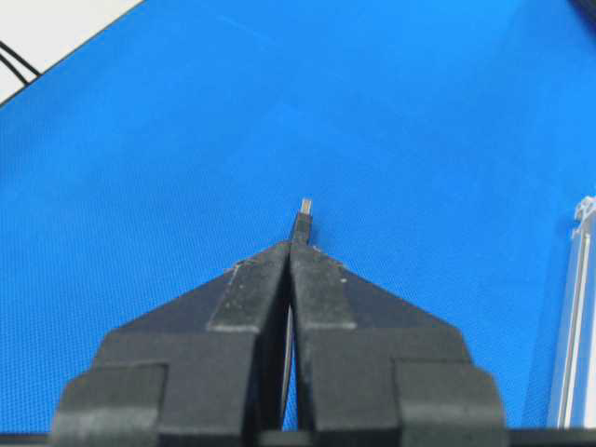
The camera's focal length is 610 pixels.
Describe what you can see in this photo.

A dark gripper reaches up from the bottom of the view over a bright blue surface. A thin dark stick-like object with a pale tip is at the gripper's jaws. A clear or whitish strip runs along the right side, and a pale area shows in the top left corner.

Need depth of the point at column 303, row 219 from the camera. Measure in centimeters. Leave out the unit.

27.9

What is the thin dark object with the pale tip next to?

The jaws of the dark gripper.

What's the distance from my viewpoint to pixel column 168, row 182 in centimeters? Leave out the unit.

28.5

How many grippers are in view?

There is one gripper in view.

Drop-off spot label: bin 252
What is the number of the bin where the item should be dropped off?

The item should go to bin 252.

